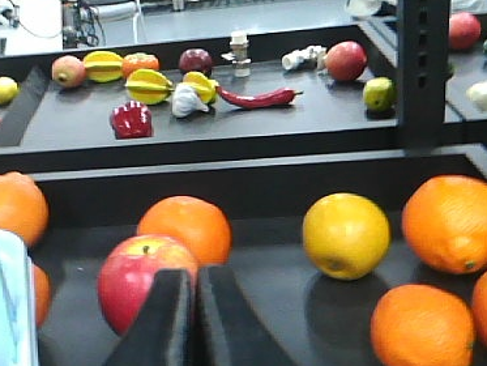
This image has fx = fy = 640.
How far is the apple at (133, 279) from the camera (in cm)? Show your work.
Real size: about 9.0 cm
Opposite edges: (99, 303), (183, 246)
Apparent size = sqrt((183 - 99)^2 + (303 - 246)^2) = 102 px
Distance from the camera = focal length * real size / apparent size = 640 * 9.0 / 102 = 56.5 cm
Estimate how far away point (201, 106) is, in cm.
121.5
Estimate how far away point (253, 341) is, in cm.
8.9
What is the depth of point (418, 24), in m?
0.74
